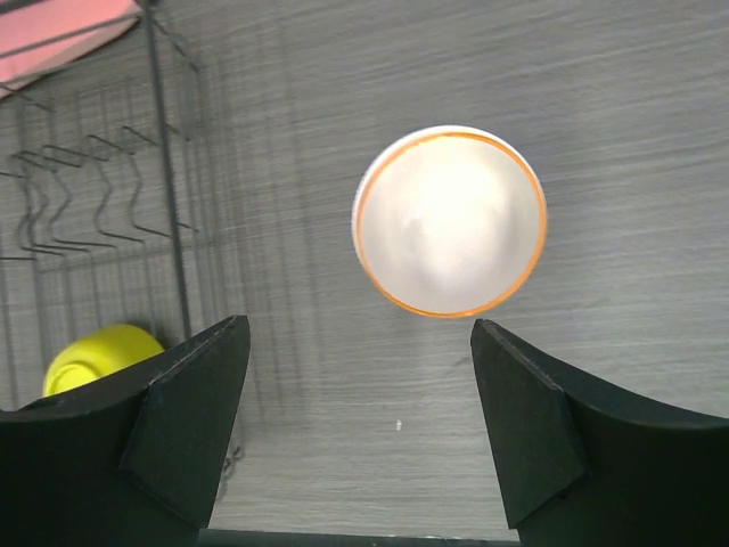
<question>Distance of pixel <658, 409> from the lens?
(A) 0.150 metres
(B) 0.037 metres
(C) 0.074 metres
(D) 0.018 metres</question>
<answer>C</answer>
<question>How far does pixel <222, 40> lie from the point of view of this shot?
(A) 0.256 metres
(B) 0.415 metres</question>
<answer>B</answer>
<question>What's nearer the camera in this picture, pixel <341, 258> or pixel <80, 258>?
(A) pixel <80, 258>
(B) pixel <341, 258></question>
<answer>B</answer>
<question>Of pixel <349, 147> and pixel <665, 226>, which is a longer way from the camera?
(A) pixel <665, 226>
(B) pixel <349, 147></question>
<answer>B</answer>
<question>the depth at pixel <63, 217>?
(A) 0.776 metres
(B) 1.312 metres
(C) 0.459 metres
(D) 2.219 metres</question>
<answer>C</answer>
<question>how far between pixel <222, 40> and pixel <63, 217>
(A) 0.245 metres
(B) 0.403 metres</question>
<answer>A</answer>
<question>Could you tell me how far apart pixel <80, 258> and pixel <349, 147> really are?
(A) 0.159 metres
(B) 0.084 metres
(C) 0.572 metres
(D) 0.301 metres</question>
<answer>D</answer>
